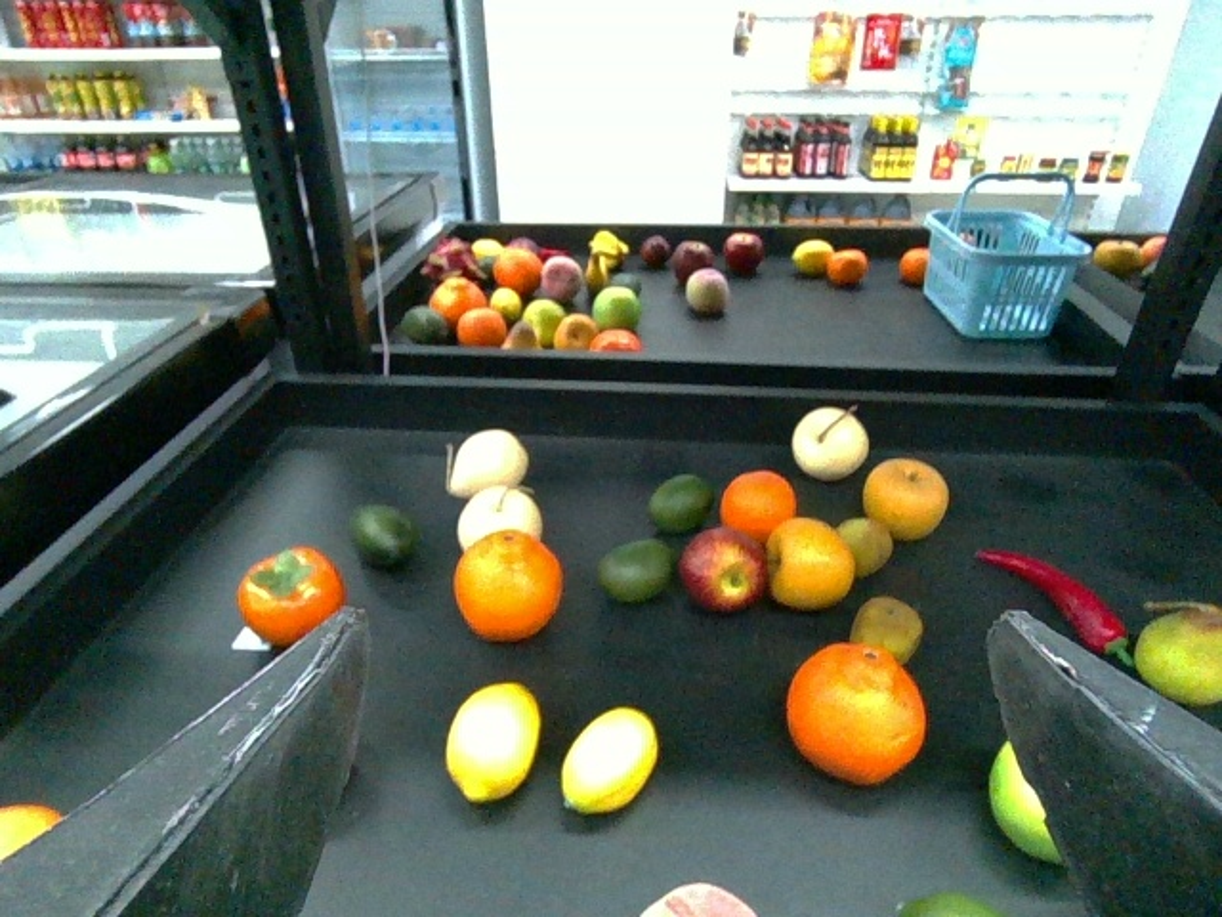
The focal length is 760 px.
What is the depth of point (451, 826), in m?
0.542
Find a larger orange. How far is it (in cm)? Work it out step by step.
Location: (858, 713)
Edge pixels: (809, 760), (902, 667)
Size in the image = sqrt((902 - 809)^2 + (760 - 667)^2) = 132 px
Real size ≈ 9.6 cm
Depth = focal length * real size / size in the image = 760 * 9.6 / 132 = 55.3 cm
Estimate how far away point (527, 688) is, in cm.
64.7
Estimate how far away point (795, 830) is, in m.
0.533
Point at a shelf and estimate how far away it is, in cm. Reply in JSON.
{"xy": [736, 812], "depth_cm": 54.5}
